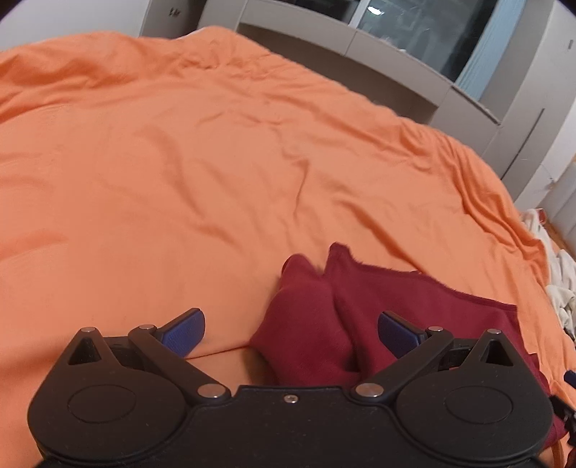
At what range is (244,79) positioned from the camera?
0.768 meters

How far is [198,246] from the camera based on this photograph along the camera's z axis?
0.787 feet

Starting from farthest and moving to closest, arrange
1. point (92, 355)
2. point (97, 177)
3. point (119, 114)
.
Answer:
point (119, 114) > point (97, 177) > point (92, 355)

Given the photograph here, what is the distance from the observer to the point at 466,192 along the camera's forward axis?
723 mm

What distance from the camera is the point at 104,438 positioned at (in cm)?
3.5

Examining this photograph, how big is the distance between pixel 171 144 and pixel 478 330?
49.8 centimetres

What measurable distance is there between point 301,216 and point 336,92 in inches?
28.01

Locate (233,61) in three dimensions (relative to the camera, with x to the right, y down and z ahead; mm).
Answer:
(-215, -684, 800)

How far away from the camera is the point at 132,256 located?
191 mm

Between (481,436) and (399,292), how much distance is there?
25.9 cm

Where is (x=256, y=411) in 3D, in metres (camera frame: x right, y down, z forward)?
(-0.008, 0.037, 0.053)

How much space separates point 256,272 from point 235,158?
198 millimetres

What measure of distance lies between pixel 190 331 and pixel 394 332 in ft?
0.330

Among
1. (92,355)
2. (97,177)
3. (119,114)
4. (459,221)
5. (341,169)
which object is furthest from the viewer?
(459,221)

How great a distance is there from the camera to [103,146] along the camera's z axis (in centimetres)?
26.8

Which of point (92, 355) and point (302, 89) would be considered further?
point (302, 89)

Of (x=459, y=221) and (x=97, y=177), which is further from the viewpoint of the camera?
(x=459, y=221)

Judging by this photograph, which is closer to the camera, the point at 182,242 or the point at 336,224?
the point at 182,242

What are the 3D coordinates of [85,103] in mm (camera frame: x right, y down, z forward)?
(-348, -244, 305)

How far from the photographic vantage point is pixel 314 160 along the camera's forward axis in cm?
47.3

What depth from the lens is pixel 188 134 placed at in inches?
14.33

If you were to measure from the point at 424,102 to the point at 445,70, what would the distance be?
0.942 meters

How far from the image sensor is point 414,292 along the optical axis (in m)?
0.289
